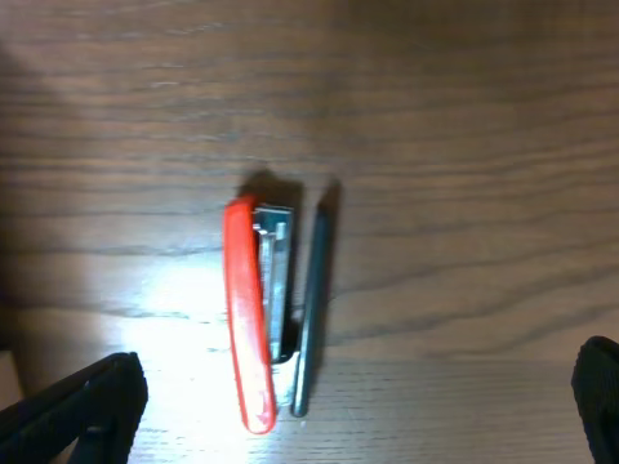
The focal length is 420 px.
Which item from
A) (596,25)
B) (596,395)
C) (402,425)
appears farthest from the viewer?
(402,425)

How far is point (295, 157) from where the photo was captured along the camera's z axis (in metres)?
0.173

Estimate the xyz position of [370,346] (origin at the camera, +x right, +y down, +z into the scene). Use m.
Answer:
(0.029, 0.054, 0.196)

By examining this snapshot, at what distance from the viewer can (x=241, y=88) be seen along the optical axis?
16.7 cm

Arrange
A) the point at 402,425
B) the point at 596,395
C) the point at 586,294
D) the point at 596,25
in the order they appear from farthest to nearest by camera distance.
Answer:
the point at 402,425 → the point at 586,294 → the point at 596,25 → the point at 596,395

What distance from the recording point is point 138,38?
6.45 inches

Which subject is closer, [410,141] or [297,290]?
[410,141]

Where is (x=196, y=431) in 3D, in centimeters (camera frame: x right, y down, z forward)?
(-5.6, 10.0, 21.4)

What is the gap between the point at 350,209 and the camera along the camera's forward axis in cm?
17.8

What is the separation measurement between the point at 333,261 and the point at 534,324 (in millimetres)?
100

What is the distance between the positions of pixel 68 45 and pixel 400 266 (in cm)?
15.9

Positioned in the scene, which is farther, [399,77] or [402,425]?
[402,425]

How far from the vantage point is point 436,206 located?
0.576 feet

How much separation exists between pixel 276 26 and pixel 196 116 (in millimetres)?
47

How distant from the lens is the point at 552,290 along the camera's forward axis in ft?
0.601

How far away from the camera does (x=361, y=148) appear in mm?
171

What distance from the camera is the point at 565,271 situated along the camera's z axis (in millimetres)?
180

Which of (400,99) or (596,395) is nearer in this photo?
(596,395)

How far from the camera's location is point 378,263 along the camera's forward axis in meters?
0.184

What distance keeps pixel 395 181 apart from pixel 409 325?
2.68 inches

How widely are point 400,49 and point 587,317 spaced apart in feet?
0.490

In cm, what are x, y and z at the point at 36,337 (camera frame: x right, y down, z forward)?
(-12.5, 4.8, 20.3)

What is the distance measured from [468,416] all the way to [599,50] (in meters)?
0.176
